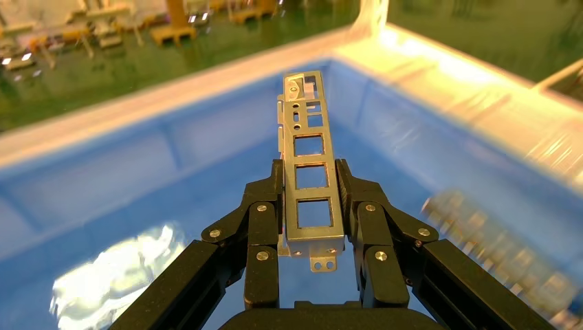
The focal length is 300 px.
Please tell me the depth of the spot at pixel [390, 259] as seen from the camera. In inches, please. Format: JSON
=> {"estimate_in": 3.6}
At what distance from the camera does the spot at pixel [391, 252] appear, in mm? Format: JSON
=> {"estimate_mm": 94}
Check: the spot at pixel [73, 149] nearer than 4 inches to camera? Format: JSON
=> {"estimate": false}
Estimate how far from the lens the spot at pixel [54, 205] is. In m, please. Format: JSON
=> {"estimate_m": 0.258}
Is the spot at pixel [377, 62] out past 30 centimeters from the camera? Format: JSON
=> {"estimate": true}
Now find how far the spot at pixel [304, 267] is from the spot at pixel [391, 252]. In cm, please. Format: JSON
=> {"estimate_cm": 16.5}
